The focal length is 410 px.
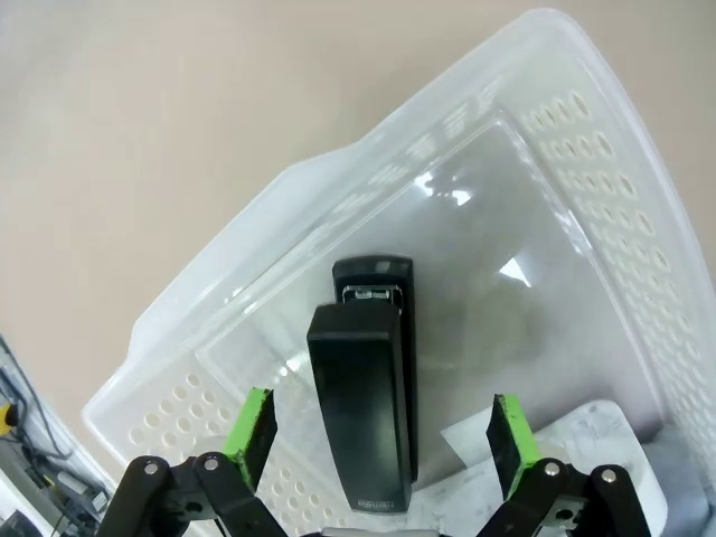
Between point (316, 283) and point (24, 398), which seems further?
point (24, 398)

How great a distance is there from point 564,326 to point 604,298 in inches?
0.82

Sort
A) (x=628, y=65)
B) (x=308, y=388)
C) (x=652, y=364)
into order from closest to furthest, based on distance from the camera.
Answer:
(x=628, y=65) < (x=652, y=364) < (x=308, y=388)

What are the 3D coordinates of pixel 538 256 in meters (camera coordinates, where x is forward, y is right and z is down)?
(0.147, 0.073, -0.009)

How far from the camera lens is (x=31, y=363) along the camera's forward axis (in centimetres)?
28.3

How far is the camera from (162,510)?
0.083 m

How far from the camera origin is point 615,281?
0.140 metres

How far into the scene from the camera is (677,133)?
11.4 centimetres

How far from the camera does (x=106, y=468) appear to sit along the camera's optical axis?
0.294 m

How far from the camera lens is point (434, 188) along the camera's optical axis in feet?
0.494

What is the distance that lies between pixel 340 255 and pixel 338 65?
0.078 meters

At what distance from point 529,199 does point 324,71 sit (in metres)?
0.093

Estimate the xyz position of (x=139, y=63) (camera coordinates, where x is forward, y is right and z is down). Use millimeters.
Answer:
(166, -107, -110)

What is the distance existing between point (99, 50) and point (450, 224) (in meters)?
0.208

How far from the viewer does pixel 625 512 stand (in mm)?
66

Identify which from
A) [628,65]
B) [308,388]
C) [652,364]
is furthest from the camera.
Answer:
[308,388]

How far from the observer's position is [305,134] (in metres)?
0.157

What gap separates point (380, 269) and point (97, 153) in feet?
0.563

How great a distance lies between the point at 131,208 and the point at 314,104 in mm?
116

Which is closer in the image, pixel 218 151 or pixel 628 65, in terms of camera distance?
pixel 628 65

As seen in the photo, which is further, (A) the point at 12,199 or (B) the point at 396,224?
(A) the point at 12,199

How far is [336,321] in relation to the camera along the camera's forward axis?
0.449ft

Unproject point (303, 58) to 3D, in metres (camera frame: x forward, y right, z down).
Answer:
(0.147, -0.019, -0.089)
